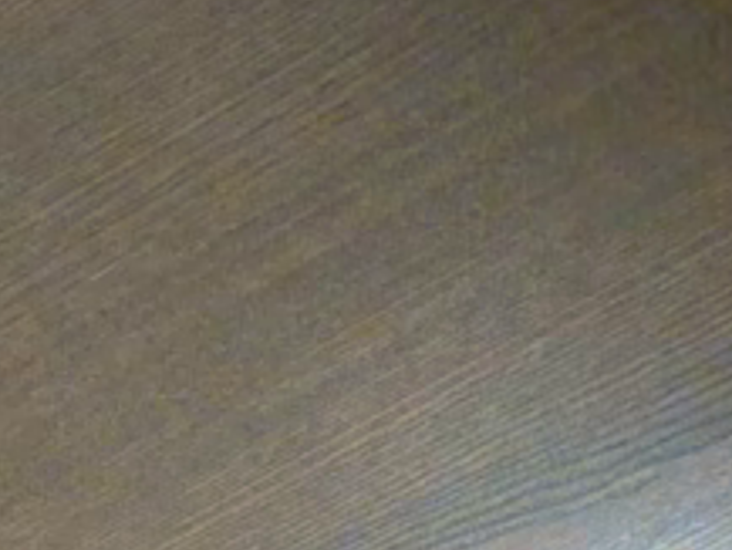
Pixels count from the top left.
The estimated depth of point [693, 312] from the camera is 17.3 in.
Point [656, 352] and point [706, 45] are 4.5 in apart.
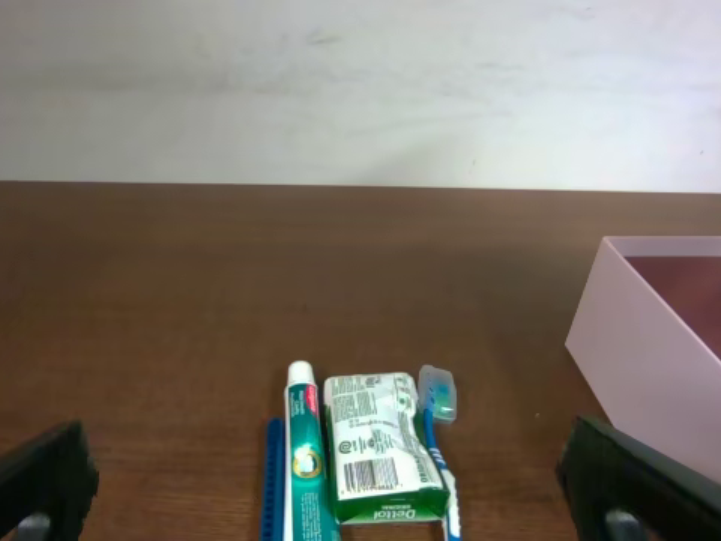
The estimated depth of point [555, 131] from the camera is 23.3 in.
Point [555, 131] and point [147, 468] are 21.7 in apart.
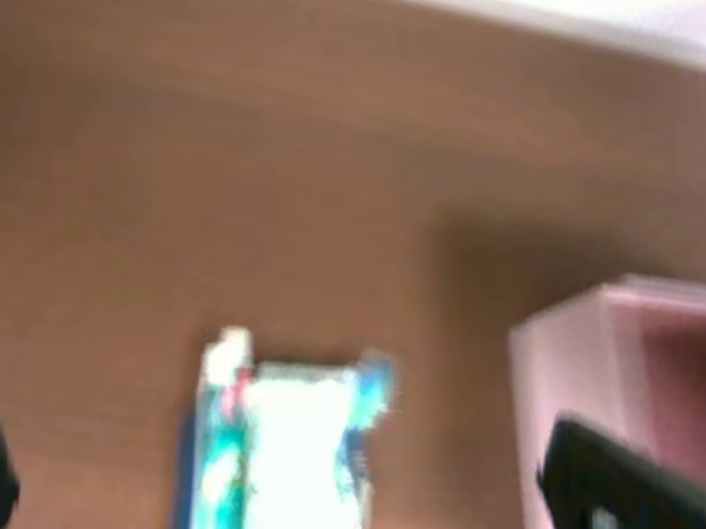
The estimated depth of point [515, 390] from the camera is 15.0 in.
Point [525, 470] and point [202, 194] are 10.9 in apart.
